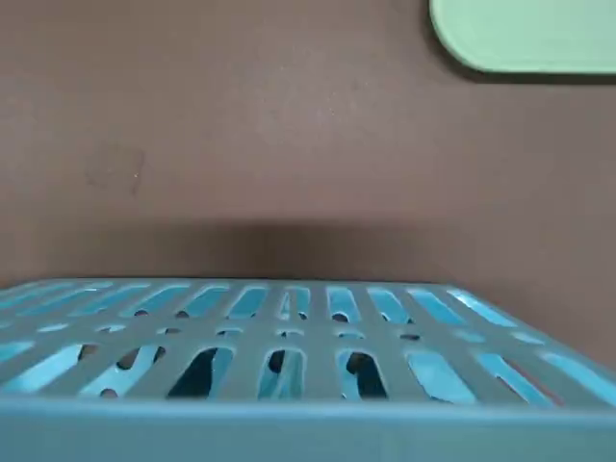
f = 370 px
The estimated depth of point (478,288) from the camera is 20 cm.
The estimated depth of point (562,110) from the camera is 19 cm.
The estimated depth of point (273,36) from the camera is 18 cm.
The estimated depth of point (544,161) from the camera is 19 cm.
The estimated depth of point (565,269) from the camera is 20 cm.
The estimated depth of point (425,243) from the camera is 20 cm.
